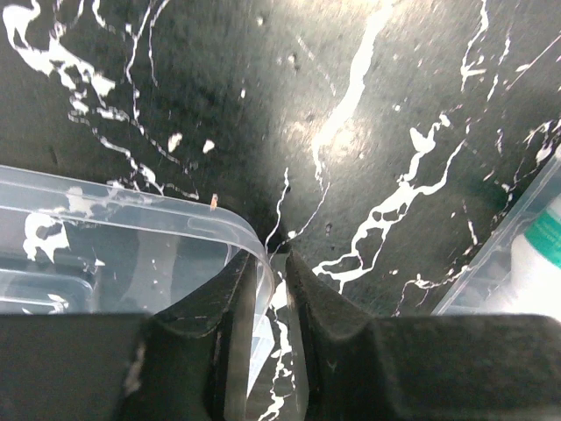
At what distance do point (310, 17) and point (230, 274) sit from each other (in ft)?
0.272

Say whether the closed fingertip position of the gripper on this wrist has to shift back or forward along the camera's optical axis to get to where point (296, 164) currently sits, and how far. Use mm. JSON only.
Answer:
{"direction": "back", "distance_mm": 18}

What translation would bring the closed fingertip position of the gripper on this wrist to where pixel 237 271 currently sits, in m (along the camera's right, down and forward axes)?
(-0.010, 0.000, -0.037)

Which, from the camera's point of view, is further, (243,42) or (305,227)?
(305,227)

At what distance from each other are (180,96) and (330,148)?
0.056m

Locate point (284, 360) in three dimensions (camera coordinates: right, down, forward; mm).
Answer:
(6, 87, 203)

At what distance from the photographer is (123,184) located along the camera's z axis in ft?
0.414

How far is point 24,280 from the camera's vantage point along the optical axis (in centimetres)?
14.5

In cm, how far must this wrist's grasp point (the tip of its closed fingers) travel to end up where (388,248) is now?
5.8

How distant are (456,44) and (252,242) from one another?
0.337ft

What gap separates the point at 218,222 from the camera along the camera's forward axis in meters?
0.138

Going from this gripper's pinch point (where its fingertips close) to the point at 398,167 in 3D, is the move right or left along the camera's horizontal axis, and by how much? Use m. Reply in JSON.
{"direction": "right", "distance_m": 0.052}

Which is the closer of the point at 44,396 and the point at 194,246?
the point at 44,396

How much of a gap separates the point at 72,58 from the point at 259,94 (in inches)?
2.25

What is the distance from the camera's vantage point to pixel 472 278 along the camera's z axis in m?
0.181

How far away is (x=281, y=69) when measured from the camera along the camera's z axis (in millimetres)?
111

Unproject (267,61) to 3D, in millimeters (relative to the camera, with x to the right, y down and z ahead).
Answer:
(-2, -48, 109)

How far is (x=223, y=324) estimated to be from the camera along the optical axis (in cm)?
7.1

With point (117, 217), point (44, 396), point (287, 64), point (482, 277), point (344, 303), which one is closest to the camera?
point (44, 396)

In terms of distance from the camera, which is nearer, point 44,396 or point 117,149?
point 44,396

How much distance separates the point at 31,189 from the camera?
0.122 meters

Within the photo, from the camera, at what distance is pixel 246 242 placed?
142 millimetres

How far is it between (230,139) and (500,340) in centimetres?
10.5

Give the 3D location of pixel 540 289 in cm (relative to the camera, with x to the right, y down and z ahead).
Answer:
(11.1, 3.2, 14.2)

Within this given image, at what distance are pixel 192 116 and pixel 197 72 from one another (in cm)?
1.4

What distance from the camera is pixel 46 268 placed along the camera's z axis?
0.143 metres

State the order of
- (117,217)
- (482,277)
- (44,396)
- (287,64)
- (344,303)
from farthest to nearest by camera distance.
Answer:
1. (482,277)
2. (117,217)
3. (287,64)
4. (344,303)
5. (44,396)
